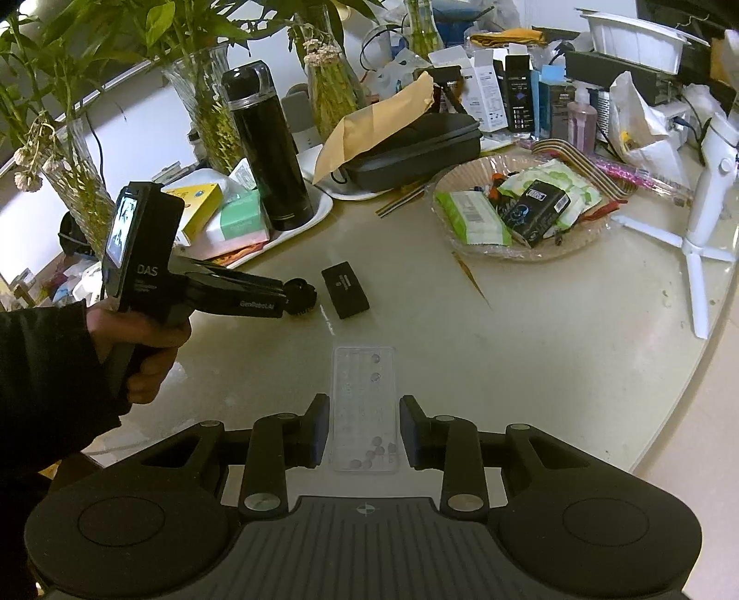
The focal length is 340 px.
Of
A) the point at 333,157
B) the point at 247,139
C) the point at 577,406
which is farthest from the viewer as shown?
the point at 333,157

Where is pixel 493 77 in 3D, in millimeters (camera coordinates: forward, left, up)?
(492, -238, 450)

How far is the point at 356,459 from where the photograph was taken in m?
0.126

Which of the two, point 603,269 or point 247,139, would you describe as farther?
point 247,139

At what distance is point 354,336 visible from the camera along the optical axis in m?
0.324

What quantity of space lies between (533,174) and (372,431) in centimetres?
40.1

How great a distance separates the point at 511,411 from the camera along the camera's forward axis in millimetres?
241

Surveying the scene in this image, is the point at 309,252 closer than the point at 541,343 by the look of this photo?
No

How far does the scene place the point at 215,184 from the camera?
424 millimetres

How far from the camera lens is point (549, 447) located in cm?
7.5

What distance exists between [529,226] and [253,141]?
0.343m

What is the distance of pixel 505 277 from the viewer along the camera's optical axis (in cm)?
33.2

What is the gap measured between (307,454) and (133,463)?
4.8 cm

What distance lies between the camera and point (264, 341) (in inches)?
13.60

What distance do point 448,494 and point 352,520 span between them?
2.0cm

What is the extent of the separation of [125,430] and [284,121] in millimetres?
416

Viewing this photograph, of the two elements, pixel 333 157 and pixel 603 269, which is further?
pixel 333 157

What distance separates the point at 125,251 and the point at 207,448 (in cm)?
18.1

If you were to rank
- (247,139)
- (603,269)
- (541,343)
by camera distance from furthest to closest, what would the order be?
(247,139) > (603,269) > (541,343)

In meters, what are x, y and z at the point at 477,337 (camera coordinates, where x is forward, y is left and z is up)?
(0.293, -0.099, -0.014)

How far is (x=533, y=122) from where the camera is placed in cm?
52.9

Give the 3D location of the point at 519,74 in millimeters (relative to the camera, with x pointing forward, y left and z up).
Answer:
(461, -280, 445)

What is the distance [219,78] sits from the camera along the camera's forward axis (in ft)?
1.310
